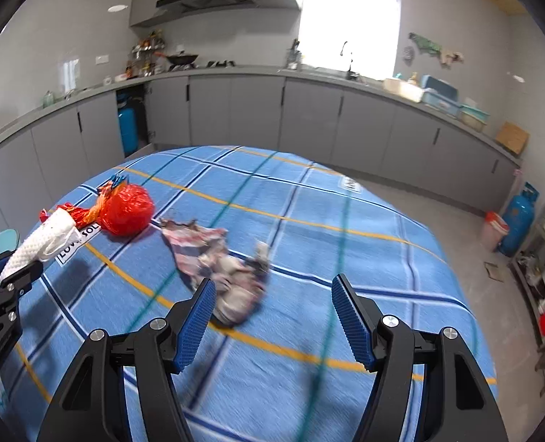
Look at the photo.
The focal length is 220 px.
[request] What depth does the camera see the point at (x=278, y=212) at, in mm?
[reply] 287
[request] Range to the crumpled patterned scrap at pixel (x=217, y=261), in mm?
[reply] 180
[request] Compute the depth of the point at (x=173, y=235) in camera coordinates. Measure in mm.
[reply] 224
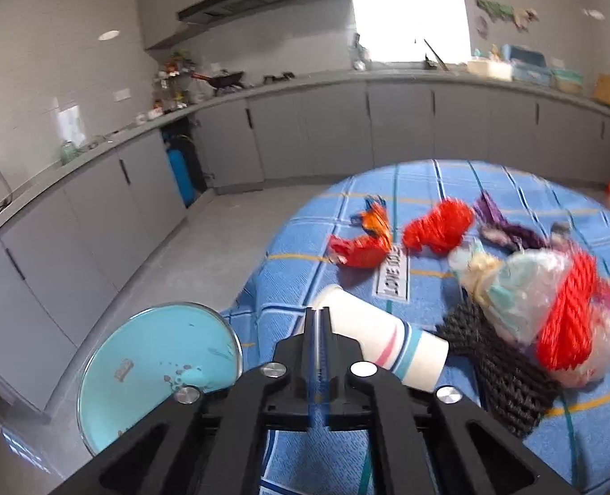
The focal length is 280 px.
[request] What depth does the camera see the light blue plastic bucket at pixel (x=158, y=370) at, in mm?
[reply] 340
[request] Range to the point at (x=478, y=54), in mm?
[reply] 1505
[request] Compute the depth of the point at (x=98, y=256) in camera coordinates. Measure in mm.
[reply] 1079
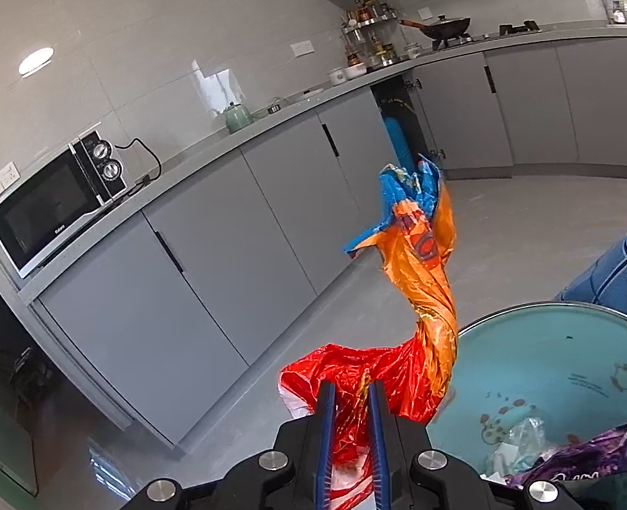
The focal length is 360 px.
[request] What depth does the camera see the point at (x=528, y=233) at, in mm?
[reply] 1334
[request] Range to the orange-and-blue wrapper at pixel (x=423, y=263), in mm?
[reply] 138
[request] Compute the depth of the point at (x=347, y=175) in camera coordinates. Measure in mm.
[reply] 1523
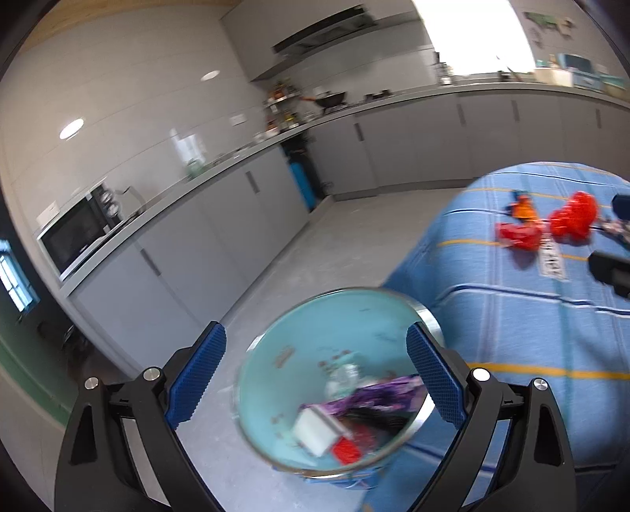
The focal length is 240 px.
[request] What depth does the camera see the point at (x=464, y=365) at, in mm?
[reply] 71
[request] Range to the point at (x=145, y=108), in mm?
[reply] 1220
[request] Compute the depth of the white box at pixel (x=315, y=431) in camera coordinates. Measure in mm.
[reply] 252
